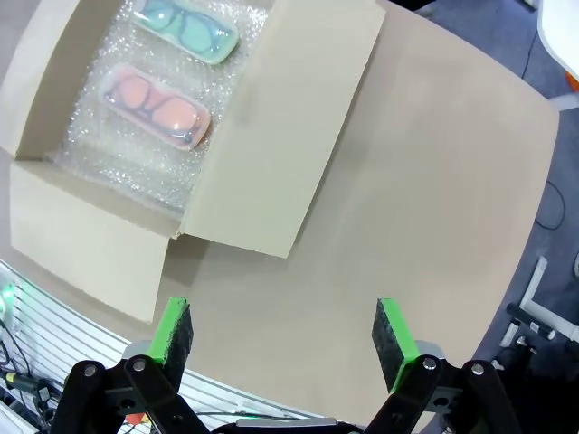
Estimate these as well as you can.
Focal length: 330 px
measured depth of point (234, 25) (cm) = 36.2
depth reading for point (278, 399) (cm) = 44.2
depth to point (232, 84) (cm) = 37.7
point (313, 348) observed depth (cm) = 43.0
camera range to point (410, 49) (cm) = 37.8
depth reading for point (505, 268) (cm) = 41.3
measured distance point (234, 25) to point (98, 127) (cm) = 23.0
point (98, 127) depth value (cm) = 38.7
